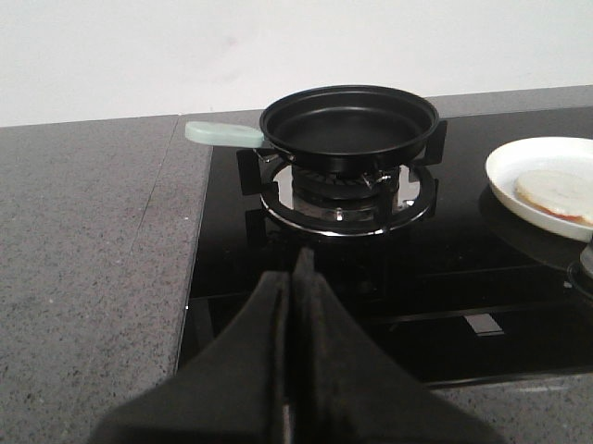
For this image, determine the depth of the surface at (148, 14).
It's roughly 62.3 cm from the lens.
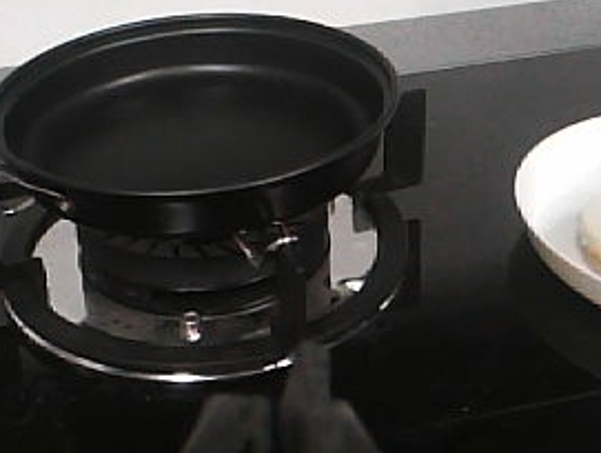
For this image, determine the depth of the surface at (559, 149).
It's roughly 52.4 cm from the lens.
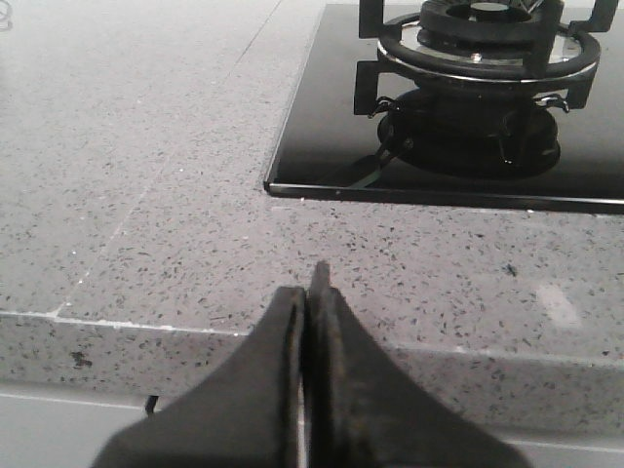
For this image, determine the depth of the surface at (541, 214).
It's roughly 22.0 cm from the lens.
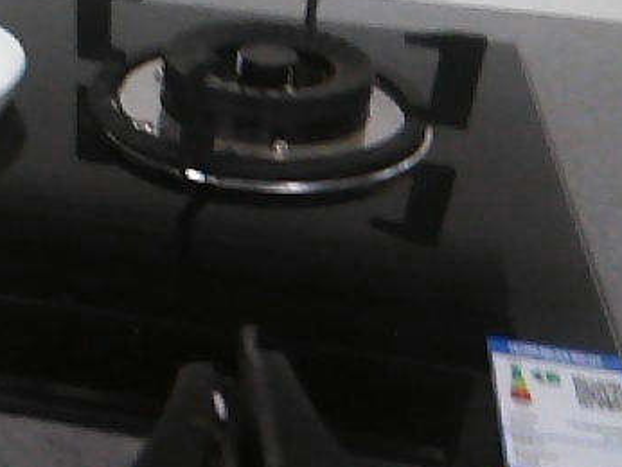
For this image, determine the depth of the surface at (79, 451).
It's roughly 26.1 cm from the lens.
